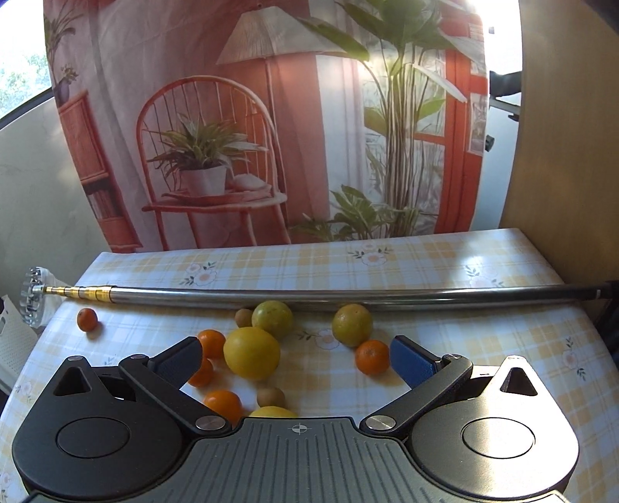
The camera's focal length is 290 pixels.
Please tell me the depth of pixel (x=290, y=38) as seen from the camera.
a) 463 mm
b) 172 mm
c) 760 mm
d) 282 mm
a) 463 mm
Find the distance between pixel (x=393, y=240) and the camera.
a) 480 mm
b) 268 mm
a) 480 mm
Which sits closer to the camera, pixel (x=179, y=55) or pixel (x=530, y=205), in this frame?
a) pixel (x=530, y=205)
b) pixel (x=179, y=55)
a) pixel (x=530, y=205)
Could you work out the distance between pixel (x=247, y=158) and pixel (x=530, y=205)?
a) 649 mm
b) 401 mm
a) 649 mm
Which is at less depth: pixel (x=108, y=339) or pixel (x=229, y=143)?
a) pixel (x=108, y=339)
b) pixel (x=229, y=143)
a) pixel (x=108, y=339)
